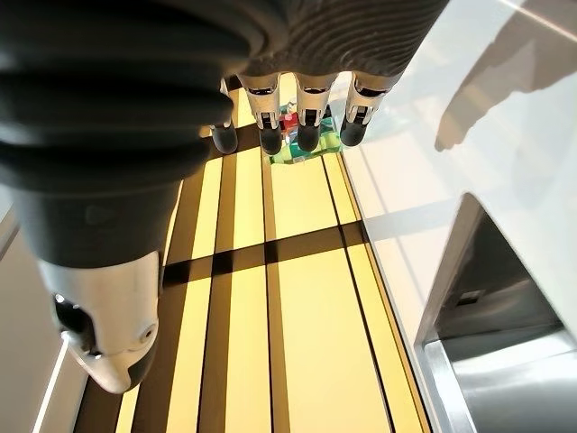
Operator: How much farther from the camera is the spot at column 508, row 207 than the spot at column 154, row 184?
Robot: 90 millimeters.
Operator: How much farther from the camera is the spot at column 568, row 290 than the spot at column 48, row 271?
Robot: 57 millimeters.
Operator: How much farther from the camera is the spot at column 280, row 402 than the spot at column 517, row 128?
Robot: 561 millimeters.
